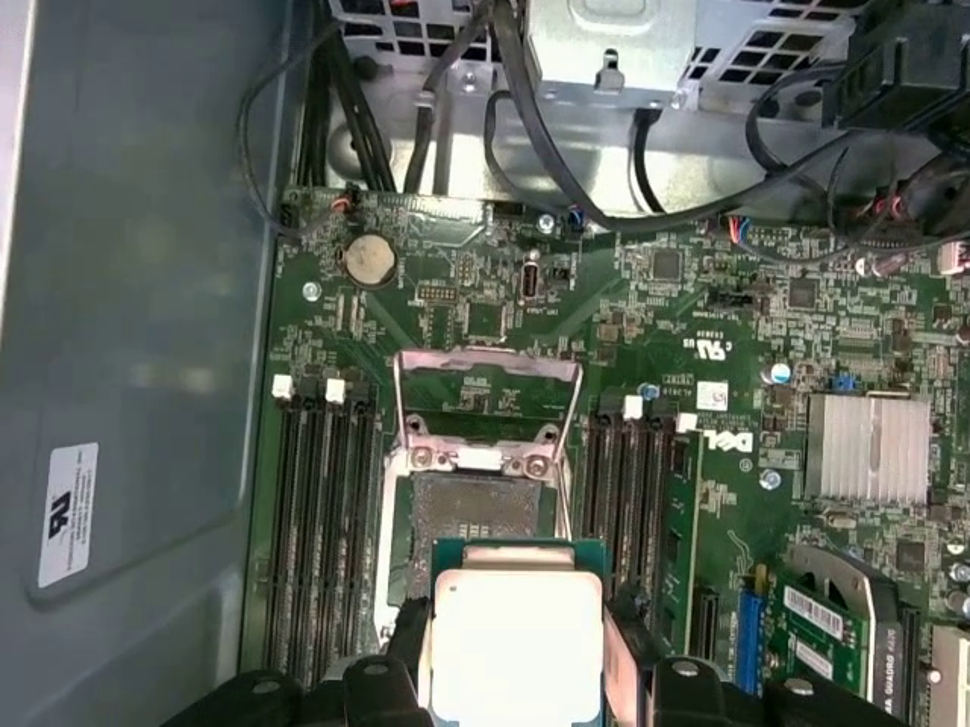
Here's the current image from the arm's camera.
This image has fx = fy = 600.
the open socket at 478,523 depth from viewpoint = 24 cm.
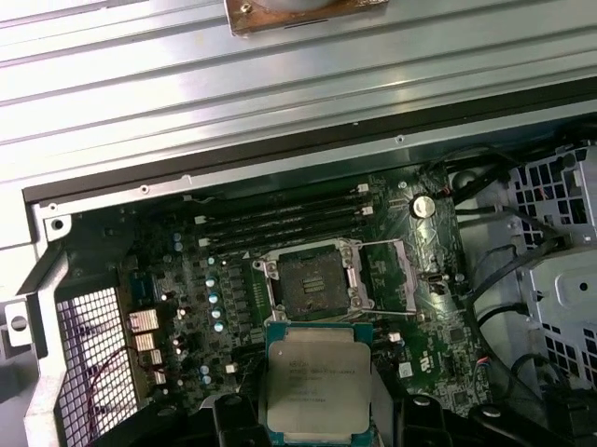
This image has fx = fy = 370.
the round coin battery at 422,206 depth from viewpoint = 34 cm.
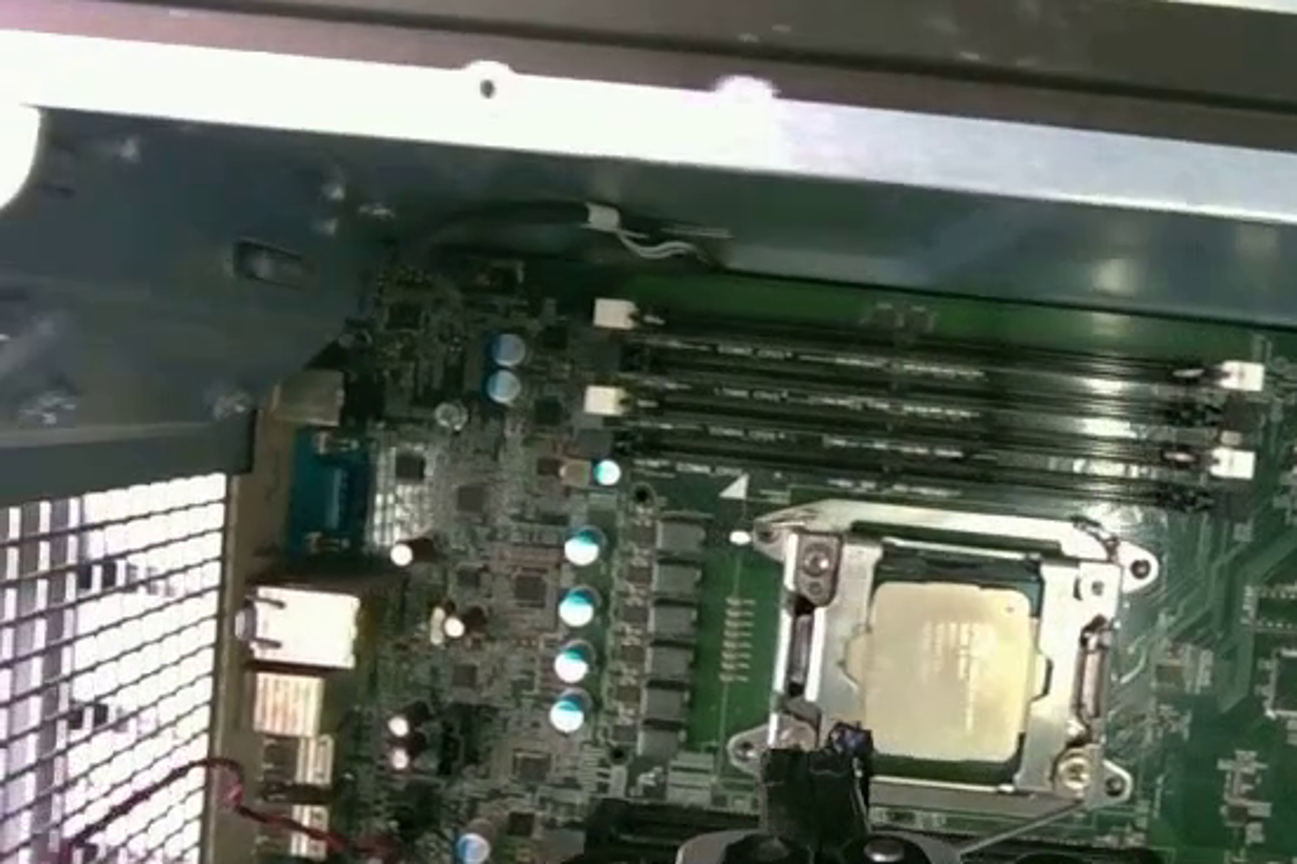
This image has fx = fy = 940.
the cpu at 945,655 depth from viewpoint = 23 cm.
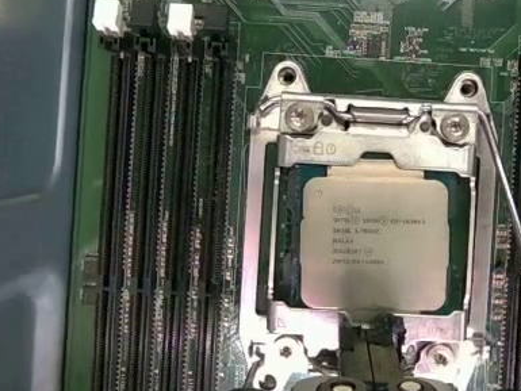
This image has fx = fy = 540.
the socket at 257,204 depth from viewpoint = 16 cm.
